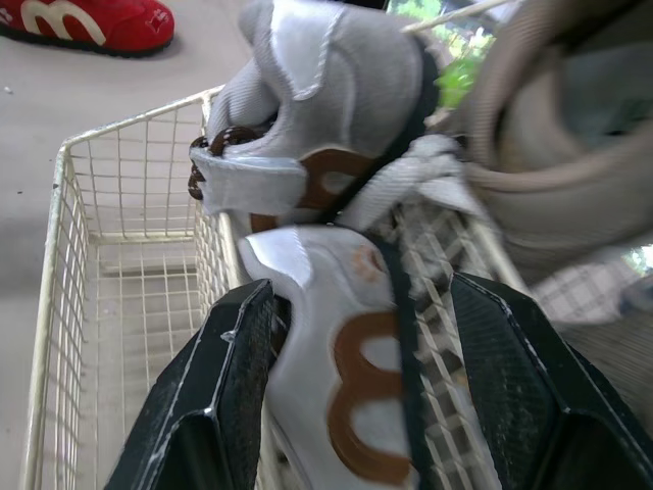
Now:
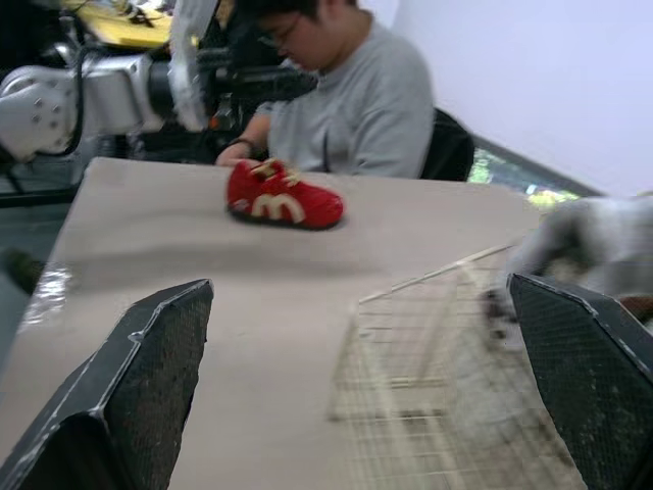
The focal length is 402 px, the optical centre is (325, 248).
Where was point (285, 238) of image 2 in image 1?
[82, 67]
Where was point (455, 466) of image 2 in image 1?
hidden
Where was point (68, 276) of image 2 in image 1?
out of view
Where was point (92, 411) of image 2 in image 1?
on the gripper
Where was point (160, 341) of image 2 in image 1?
on the gripper
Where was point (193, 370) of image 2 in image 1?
on the gripper
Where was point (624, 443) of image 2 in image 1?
on the gripper
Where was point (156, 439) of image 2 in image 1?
on the gripper
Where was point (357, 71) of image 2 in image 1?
out of view
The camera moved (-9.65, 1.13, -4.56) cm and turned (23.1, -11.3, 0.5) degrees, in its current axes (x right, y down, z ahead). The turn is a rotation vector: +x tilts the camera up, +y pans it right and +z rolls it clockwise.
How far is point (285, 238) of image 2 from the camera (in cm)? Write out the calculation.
Same point in image 1: (82, 67)
Lens distortion: small
Without the rotation = (82, 67) rotated by (-23.1, 11.3, -0.5) degrees = (194, 249)
Shift in x = 194 − 285 = -91 px
Pixels from centre = 194 − 325 = -131 px
Depth = (focal length × move right − pixels from centre × move ahead) / shift = (402 × (-9.65) − (-131) × (-4.56)) / (-91) = (-3879.3 − 597.36) / (-91) = -4476.66 / (-91) = 49.2 cm
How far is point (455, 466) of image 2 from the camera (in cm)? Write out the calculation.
Same point in image 1: hidden, so can't triangulate
Estimated depth ≈ 26.8 cm
